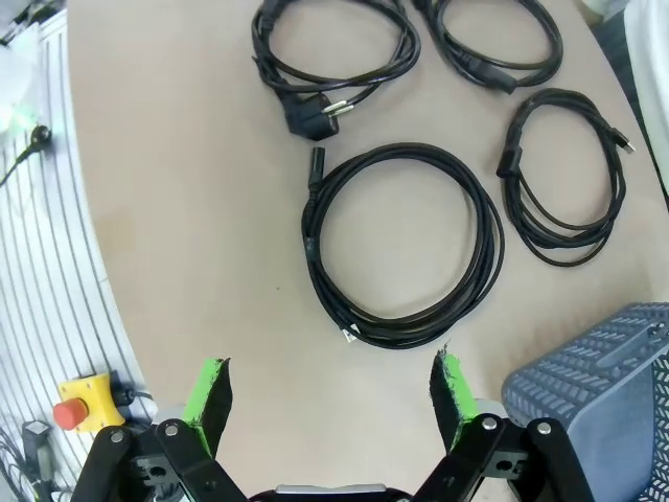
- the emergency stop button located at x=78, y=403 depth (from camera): 375 millimeters
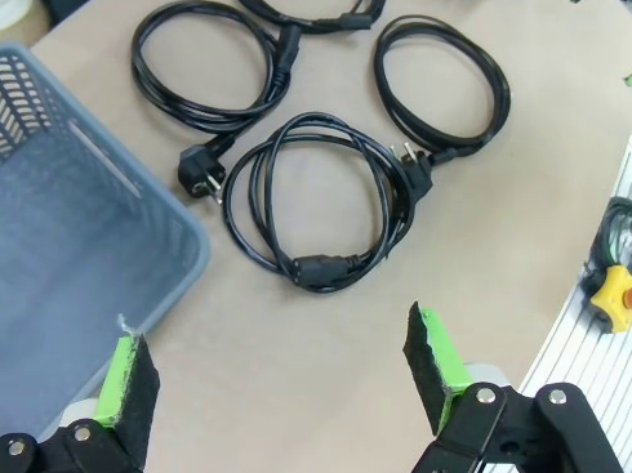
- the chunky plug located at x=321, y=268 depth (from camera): 378 millimeters
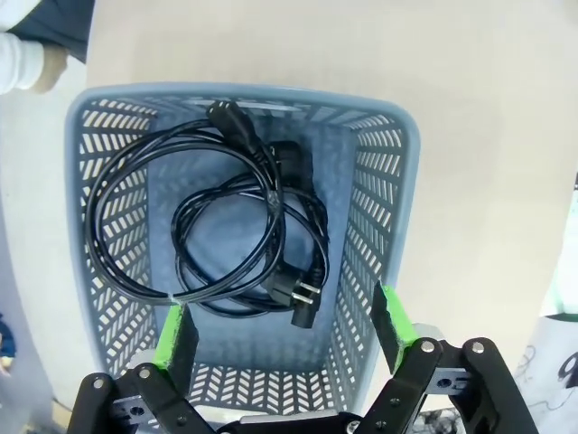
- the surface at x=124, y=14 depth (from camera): 260 millimeters
